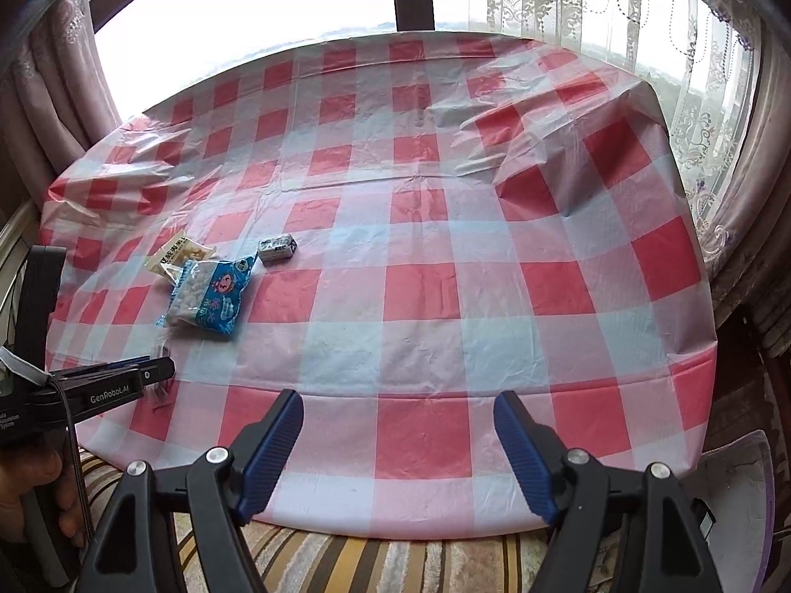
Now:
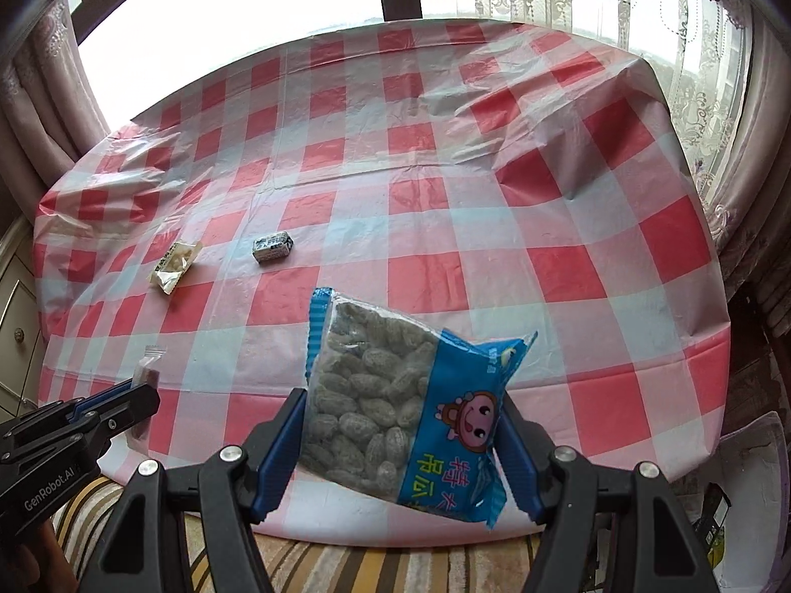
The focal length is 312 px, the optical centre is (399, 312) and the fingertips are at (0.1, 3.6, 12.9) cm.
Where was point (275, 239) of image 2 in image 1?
[280, 241]
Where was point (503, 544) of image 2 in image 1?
[480, 540]
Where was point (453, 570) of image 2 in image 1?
[430, 559]
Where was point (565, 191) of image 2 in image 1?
[561, 208]
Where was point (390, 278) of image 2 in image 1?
[387, 285]
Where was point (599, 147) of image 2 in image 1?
[597, 167]
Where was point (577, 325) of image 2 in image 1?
[564, 338]
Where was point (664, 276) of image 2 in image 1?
[653, 294]
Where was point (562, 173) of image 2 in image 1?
[560, 190]
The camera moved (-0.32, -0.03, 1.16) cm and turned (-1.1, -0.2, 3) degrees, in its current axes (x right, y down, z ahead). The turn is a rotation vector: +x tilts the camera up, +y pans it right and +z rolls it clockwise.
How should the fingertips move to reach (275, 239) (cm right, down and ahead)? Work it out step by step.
In image 1: (280, 241)
Lens distortion: small
Corrected for the turn = (280, 241) rotated by (1.1, 0.2, -3) degrees = (277, 241)
Parallax in x = 277 - 275 = 2 px, too small to triangulate
Depth ≈ 25.5 cm
Right of the camera ≈ -10.9 cm
Down from the camera ≈ -6.4 cm
From the fingertips = (right, down, depth) - fingertips = (-10.9, -6.4, 25.5) - (0.1, 3.6, 12.9) = (-11.0, -10.0, 12.6) cm
Would the fingertips close on that exact spot? no
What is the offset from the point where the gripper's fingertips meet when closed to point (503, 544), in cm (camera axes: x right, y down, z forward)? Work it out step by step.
In image 1: (480, 540)
Lens distortion: too large to triangulate
Depth ≈ 12.5 cm
Right of the camera ≈ 5.6 cm
Down from the camera ≈ 12.4 cm
From the fingertips = (right, down, depth) - fingertips = (5.6, 12.4, 12.5) - (0.1, 3.6, 12.9) = (5.5, 8.8, -0.4) cm
Would the fingertips close on that exact spot? no
